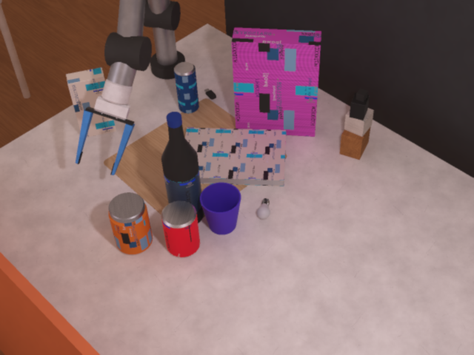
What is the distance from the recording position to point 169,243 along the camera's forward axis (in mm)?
1526

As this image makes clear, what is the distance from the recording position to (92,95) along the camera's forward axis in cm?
172.7

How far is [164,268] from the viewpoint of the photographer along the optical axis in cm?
153.2

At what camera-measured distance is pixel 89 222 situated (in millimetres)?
1625

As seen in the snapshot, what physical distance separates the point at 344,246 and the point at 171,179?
1.315ft

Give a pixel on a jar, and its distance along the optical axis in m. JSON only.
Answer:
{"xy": [130, 223], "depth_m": 1.483}

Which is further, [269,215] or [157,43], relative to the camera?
[157,43]

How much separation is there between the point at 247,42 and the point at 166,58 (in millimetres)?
394

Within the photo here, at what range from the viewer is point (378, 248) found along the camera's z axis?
1.547m

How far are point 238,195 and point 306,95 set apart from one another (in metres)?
0.314

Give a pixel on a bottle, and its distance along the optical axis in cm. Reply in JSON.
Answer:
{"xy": [181, 166], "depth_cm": 146.6}

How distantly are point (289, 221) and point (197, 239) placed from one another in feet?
0.717

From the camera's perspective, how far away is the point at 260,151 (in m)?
1.731

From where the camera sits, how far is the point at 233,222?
1.564 meters

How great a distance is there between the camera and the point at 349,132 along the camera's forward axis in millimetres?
1700

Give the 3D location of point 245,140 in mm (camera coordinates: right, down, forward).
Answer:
(21, -90, 1757)

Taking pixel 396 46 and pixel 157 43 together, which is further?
pixel 157 43

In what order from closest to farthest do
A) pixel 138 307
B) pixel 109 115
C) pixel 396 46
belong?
pixel 138 307
pixel 109 115
pixel 396 46

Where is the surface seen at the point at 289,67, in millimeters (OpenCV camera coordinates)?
(119, -251, 1635)
